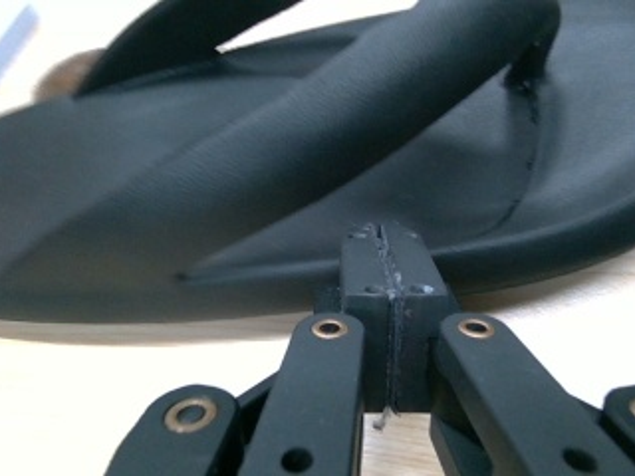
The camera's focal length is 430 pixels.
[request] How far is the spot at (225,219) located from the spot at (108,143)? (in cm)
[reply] 9.9
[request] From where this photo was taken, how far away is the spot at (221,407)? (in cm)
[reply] 5.8
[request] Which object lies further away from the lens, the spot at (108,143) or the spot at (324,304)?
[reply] spot at (108,143)
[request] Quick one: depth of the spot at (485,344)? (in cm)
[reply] 6.6
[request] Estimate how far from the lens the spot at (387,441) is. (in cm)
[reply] 11.3
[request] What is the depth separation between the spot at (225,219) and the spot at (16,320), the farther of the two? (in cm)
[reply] 5.0
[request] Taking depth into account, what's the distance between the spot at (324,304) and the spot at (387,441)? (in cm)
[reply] 4.9
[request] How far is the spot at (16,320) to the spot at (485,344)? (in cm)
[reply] 15.4
